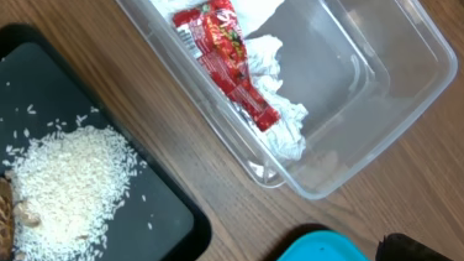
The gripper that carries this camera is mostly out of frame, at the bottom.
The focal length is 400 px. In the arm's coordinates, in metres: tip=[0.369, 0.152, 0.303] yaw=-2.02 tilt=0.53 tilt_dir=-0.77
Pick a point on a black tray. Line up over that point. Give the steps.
Black tray: pixel (16, 74)
Going straight down, the gripper lands at: (132, 154)
Offset right in the picture ≈ -0.111 m
Offset up in the picture ≈ 0.075 m
Picture right, in the arm's axes = (cos(yaw), sin(yaw)) = (cos(-2.02), sin(-2.02)) = (-0.434, -0.901)
Picture up, in the arm's axes = (-sin(yaw), cos(yaw)) = (0.901, -0.434)
Move = offset right × picture right + offset up × picture up = -0.111 × (-0.434, -0.901) + 0.075 × (0.901, -0.434) = (0.116, 0.067) m
Goal = tip + move = (0.369, 0.152) + (0.116, 0.067) = (0.485, 0.219) m
Distance to move = √(0.116² + 0.067²) = 0.134 m
Lined up to begin with (within 0.02 m)? 0.134 ≥ 0.02, so no
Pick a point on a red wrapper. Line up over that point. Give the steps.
Red wrapper: pixel (207, 25)
Going straight down, the gripper lands at: (132, 154)
Offset right in the picture ≈ 0.067 m
Offset up in the picture ≈ 0.123 m
Picture right, in the arm's axes = (cos(yaw), sin(yaw)) = (cos(-2.02), sin(-2.02)) = (-0.434, -0.901)
Picture up, in the arm's axes = (-sin(yaw), cos(yaw)) = (0.901, -0.434)
Move = offset right × picture right + offset up × picture up = 0.067 × (-0.434, -0.901) + 0.123 × (0.901, -0.434) = (0.082, -0.114) m
Goal = tip + move = (0.369, 0.152) + (0.082, -0.114) = (0.451, 0.038) m
Distance to move = √(0.082² + (-0.114)²) = 0.140 m
Lined up to begin with (within 0.02 m)? 0.140 ≥ 0.02, so no
